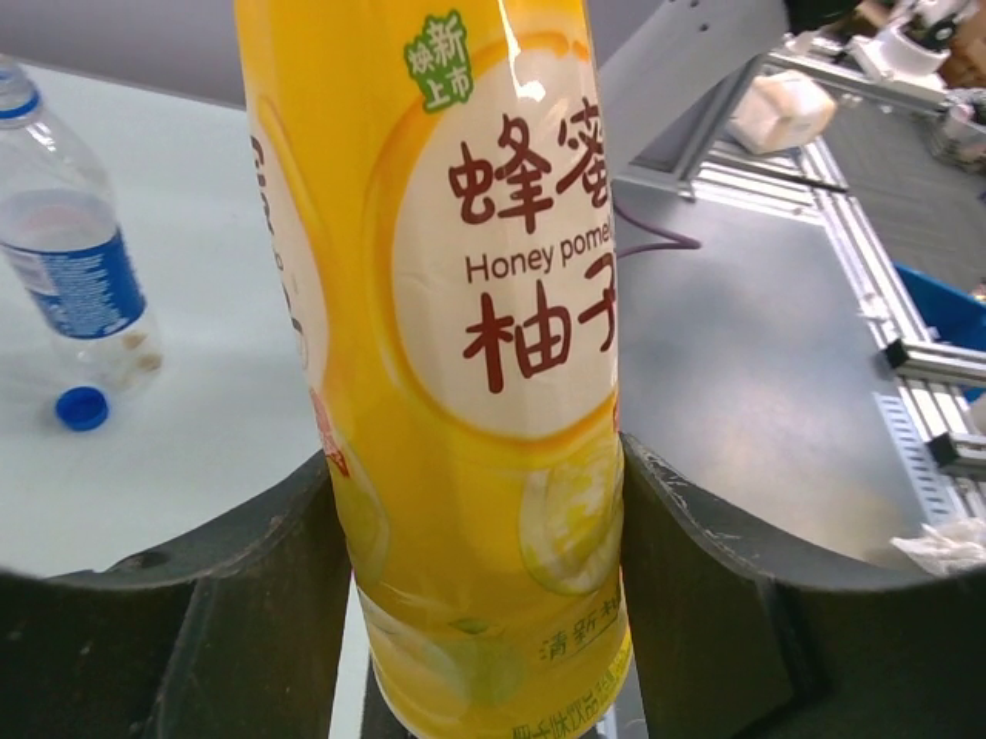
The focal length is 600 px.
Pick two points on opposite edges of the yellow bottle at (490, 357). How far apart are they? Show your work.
Actual size ≈ 4.9 cm
Opposite edges: (308, 380), (613, 343)
Size in pixels = √((613 - 308)² + (380 - 343)²) = 307 px
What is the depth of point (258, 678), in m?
0.078
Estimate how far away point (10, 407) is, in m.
0.410
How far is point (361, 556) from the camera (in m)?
0.110
